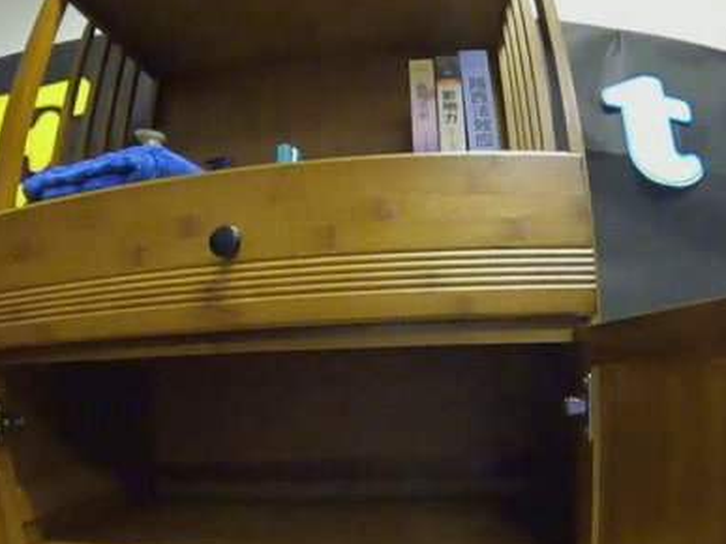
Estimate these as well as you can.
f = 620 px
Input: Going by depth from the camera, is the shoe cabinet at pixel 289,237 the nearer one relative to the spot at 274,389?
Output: yes
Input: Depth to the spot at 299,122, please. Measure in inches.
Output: The depth is 35.8 inches.
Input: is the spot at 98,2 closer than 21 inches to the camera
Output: no
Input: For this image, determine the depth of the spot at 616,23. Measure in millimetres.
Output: I'd estimate 1163 millimetres.
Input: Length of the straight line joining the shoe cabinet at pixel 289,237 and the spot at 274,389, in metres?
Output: Around 0.418 metres, point to point.
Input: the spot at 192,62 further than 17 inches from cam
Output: yes
